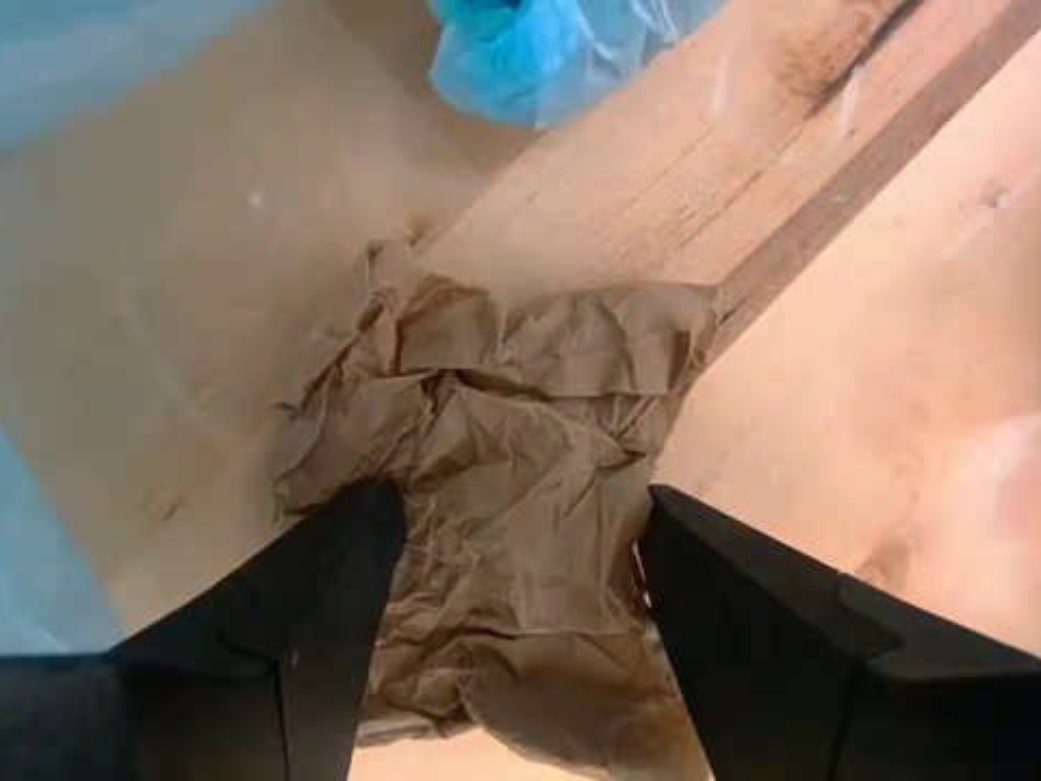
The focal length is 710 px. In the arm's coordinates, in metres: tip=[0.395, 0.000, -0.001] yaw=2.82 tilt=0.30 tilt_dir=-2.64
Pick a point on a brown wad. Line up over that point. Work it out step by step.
Brown wad: pixel (506, 478)
Where the gripper would land: (509, 519)
Offset right in the picture ≈ -0.004 m
Offset up in the picture ≈ 0.010 m
Picture right, in the arm's axes = (cos(yaw), sin(yaw)) = (cos(2.82), sin(2.82)) = (-0.949, 0.316)
Picture up, in the arm's axes = (-sin(yaw), cos(yaw)) = (-0.316, -0.949)
Move = offset right × picture right + offset up × picture up = -0.004 × (-0.949, 0.316) + 0.010 × (-0.316, -0.949) = (0.001, -0.011) m
Target = tip + move = (0.395, 0.000) + (0.001, -0.011) = (0.396, -0.011) m
Distance to move = √(0.001² + (-0.011)²) = 0.011 m
Lined up before the move (within 0.02 m)? 0.011 < 0.02, so yes
